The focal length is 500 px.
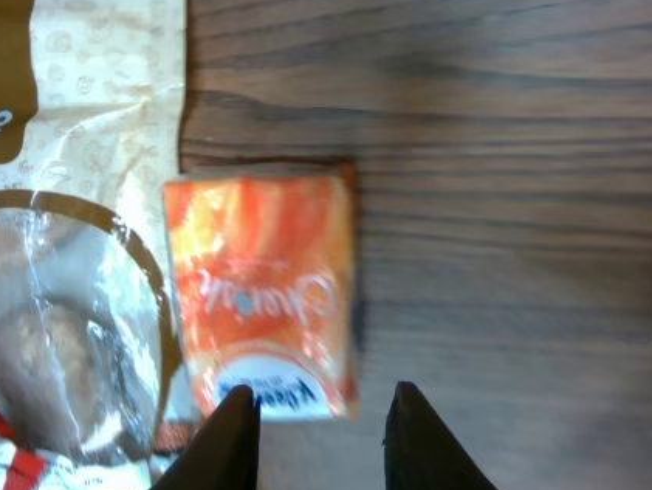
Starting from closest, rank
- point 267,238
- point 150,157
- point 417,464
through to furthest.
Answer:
1. point 417,464
2. point 267,238
3. point 150,157

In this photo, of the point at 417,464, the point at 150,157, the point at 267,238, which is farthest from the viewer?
the point at 150,157

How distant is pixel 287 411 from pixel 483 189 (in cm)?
8.4

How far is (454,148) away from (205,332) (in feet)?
0.29

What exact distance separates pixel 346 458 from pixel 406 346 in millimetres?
52

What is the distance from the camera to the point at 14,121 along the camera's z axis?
14.2cm

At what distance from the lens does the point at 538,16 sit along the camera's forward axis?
131 millimetres

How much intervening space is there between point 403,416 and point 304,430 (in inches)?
4.75

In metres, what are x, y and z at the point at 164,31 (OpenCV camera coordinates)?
(-0.046, -0.061, 0.140)

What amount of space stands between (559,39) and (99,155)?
0.13m

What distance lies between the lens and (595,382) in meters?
0.16

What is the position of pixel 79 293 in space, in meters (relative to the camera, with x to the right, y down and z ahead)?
(-0.079, 0.016, 0.158)

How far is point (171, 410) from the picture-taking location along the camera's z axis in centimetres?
16.8

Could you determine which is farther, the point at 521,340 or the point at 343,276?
the point at 521,340

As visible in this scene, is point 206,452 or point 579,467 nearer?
point 206,452

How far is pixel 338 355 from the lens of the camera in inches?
5.22

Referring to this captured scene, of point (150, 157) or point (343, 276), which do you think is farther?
point (150, 157)

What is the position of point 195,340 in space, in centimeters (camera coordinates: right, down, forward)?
(-3.6, 2.6, 13.8)

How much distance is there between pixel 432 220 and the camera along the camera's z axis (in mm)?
152

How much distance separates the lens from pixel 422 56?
0.456 feet

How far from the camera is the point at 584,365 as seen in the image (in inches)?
6.20

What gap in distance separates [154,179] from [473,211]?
97mm

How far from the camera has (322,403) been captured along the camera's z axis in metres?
0.14
